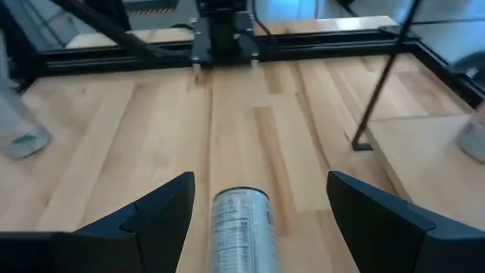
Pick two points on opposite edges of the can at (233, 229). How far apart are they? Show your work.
Physical span ≈ 5.2 cm
Edge pixels: (211, 229), (274, 229)
Apparent span = 274 − 211 = 63 px
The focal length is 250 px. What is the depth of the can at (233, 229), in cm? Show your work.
Distance from the camera = focal length × physical span / apparent span = 250 × 5.2 / 63 = 20.6 cm
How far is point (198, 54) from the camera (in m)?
0.449
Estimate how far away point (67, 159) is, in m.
0.322
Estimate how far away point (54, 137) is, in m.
0.352
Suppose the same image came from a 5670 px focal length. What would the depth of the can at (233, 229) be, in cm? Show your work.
Distance from the camera = focal length × physical span / apparent span = 5670 × 5.2 / 63 = 468.0 cm
